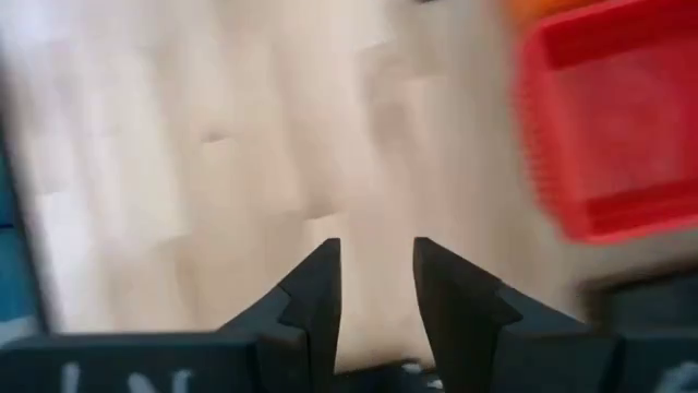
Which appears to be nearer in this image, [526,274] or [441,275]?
[441,275]

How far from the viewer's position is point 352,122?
397mm

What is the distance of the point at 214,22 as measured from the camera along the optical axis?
16.05 inches

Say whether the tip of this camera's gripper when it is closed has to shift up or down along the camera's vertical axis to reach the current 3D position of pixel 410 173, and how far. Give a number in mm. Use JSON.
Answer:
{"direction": "up", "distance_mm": 45}

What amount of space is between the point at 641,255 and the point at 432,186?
0.235 metres

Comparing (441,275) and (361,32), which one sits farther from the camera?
(361,32)

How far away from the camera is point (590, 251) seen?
0.379 meters

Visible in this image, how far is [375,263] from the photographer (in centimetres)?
39.5

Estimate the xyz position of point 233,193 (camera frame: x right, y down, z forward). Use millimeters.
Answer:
(-131, -4, 405)

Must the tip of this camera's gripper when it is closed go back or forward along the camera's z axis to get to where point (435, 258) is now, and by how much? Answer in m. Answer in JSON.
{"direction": "back", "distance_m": 0.021}

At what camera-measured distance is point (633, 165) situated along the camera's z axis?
14.58 inches

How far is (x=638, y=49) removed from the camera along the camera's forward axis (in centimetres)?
36.8

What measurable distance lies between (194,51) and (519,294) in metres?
0.442

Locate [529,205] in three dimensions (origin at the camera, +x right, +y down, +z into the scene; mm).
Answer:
(197, 9, 384)

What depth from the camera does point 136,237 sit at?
412mm

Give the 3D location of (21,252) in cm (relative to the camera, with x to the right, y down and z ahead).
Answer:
(-39.1, 6.6, 41.9)

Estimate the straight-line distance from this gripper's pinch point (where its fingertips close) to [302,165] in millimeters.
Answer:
303

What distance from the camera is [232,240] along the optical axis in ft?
1.330

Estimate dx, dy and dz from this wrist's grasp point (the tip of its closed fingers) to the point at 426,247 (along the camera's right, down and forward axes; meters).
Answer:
(0.011, -0.005, -0.013)

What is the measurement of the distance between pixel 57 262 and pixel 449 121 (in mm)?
487

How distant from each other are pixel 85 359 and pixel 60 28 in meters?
0.547

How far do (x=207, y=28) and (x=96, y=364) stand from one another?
17.78 inches

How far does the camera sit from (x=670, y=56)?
0.367 meters

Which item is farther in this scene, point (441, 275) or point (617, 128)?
point (617, 128)

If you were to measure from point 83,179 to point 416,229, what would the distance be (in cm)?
39.5
